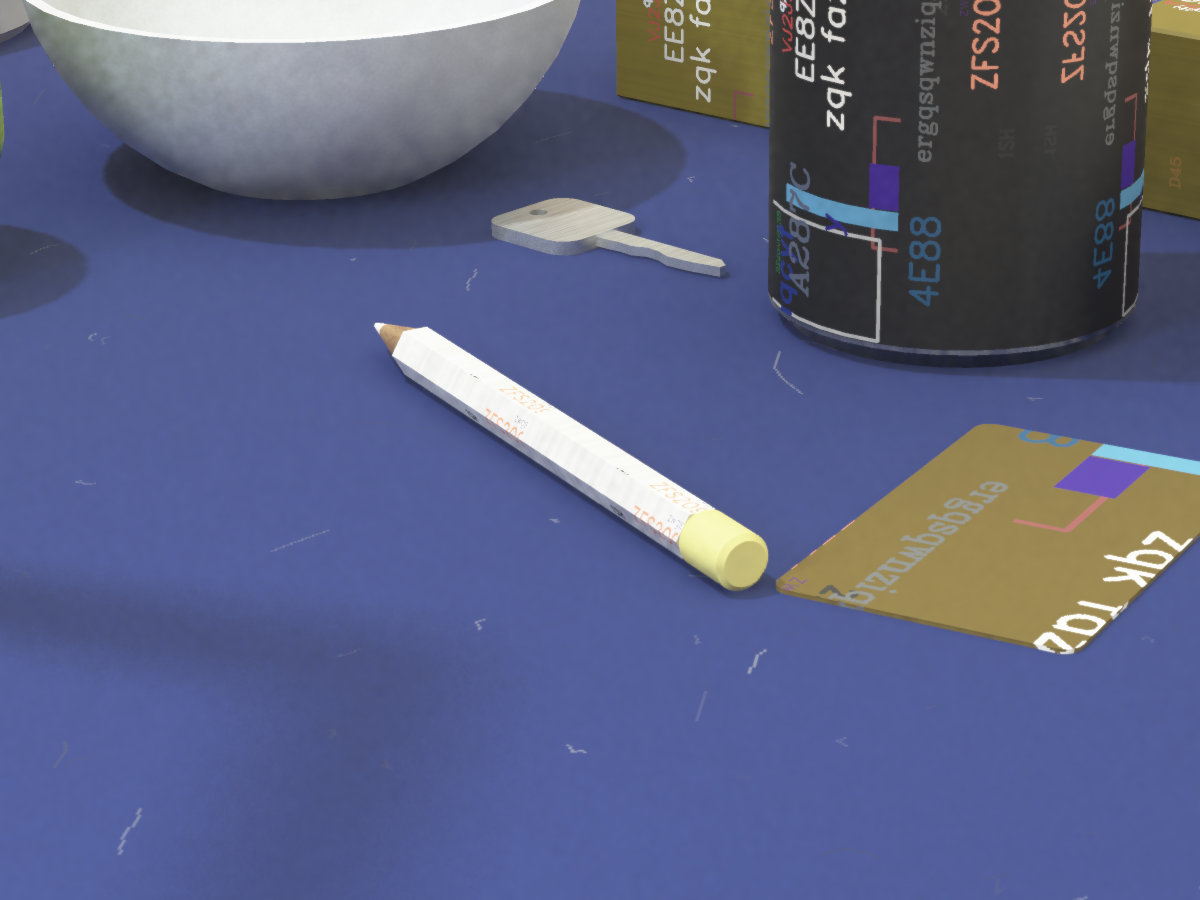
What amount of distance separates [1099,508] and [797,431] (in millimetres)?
64

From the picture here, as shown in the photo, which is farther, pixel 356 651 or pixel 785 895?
pixel 356 651

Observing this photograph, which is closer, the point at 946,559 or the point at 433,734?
the point at 433,734

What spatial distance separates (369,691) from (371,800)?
0.04 metres

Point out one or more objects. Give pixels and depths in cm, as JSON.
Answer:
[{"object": "pencil", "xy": [581, 458], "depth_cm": 59.8}, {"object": "bowl", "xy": [302, 88], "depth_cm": 72.5}]

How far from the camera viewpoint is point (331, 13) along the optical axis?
0.83 m

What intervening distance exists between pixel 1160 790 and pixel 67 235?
0.33 m

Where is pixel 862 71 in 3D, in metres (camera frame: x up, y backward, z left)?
(0.071, -0.643, -0.049)

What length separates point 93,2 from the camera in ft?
2.64

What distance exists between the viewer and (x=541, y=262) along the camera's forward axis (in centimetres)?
72.5

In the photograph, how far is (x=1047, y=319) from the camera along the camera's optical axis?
0.66 metres

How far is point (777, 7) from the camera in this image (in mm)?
661

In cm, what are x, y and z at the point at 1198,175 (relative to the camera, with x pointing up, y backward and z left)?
(6.0, -74.3, -13.0)

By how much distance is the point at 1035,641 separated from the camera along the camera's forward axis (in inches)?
21.34

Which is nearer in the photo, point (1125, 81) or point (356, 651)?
point (356, 651)

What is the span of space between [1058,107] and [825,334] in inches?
2.54

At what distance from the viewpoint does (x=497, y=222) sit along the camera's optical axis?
0.74m

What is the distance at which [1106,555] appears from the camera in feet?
1.88
